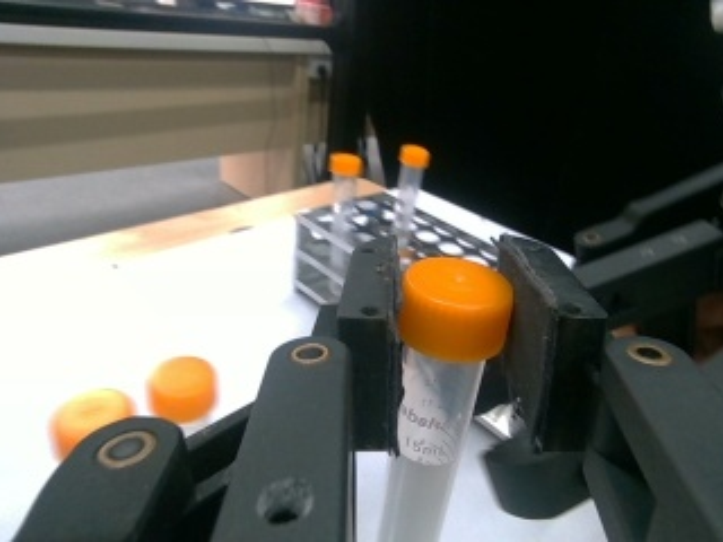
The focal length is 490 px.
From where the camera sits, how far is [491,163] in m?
1.286

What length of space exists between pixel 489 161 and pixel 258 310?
103.7cm

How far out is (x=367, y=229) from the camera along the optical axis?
383 millimetres

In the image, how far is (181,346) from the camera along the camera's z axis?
0.353 meters

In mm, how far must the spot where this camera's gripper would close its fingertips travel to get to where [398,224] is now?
286

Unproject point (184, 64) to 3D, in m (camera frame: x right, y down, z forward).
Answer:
(-0.531, -0.623, 1.512)

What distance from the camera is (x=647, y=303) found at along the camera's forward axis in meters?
0.139

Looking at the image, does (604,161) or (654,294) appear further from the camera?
(604,161)

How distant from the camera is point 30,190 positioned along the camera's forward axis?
213.9 centimetres

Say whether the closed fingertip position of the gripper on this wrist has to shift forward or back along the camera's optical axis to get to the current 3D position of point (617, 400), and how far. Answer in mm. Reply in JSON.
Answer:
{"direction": "back", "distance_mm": 46}

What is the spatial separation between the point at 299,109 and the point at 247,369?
1632 millimetres

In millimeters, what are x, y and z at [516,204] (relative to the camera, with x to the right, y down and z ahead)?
(409, -176, 1266)

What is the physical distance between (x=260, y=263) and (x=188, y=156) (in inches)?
52.33

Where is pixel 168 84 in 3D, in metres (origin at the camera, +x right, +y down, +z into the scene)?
(-0.577, -0.560, 1.511)

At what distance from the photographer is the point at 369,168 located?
64.76 inches

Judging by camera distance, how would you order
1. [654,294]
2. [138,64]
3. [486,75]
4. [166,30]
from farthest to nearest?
[138,64] > [486,75] > [166,30] > [654,294]

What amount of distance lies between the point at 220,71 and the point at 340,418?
1721 millimetres

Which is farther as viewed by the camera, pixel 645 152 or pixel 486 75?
pixel 486 75

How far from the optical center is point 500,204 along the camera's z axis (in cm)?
130.1

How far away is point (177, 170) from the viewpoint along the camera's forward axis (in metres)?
2.511

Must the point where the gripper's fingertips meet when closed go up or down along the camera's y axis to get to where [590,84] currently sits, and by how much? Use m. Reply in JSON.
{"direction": "up", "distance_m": 0.413}

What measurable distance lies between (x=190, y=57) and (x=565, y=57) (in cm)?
108.5

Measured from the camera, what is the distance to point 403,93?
144.0 centimetres

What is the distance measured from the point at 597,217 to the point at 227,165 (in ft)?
5.721

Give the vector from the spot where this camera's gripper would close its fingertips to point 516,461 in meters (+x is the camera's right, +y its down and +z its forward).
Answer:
(0.014, 0.038, -0.011)

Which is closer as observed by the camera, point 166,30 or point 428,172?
point 166,30

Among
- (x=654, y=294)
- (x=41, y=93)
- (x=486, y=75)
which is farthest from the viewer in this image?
(x=41, y=93)
